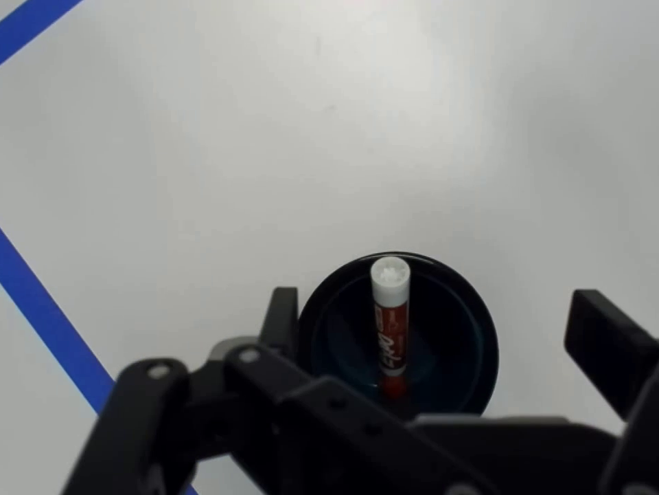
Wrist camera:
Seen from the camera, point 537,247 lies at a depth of 13.1 inches.
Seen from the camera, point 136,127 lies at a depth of 13.7 inches.
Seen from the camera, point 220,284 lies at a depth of 13.6 inches.
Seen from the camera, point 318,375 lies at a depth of 10.3 inches.
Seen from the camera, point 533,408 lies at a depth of 13.2 inches.
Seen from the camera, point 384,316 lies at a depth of 9.9 inches.
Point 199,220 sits 13.6 inches from the camera.
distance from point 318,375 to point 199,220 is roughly 5.8 inches
